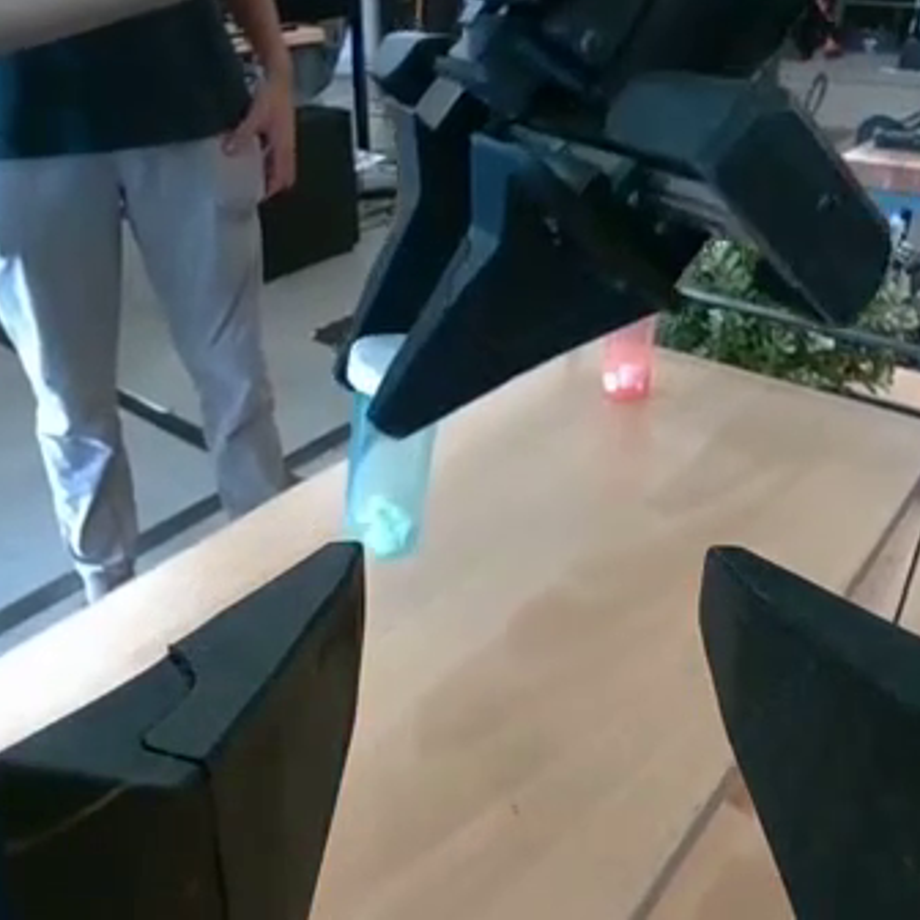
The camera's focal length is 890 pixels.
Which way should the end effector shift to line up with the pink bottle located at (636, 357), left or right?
Right!
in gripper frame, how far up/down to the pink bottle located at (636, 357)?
The gripper should go 5.2 cm down.
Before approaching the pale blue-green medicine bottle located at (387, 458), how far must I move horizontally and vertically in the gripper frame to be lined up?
Move 3.2 cm left and 3.0 cm down.
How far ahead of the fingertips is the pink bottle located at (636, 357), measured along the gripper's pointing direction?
The pink bottle located at (636, 357): 30.5 cm.
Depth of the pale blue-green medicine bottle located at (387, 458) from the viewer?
Maybe 23.2 cm.
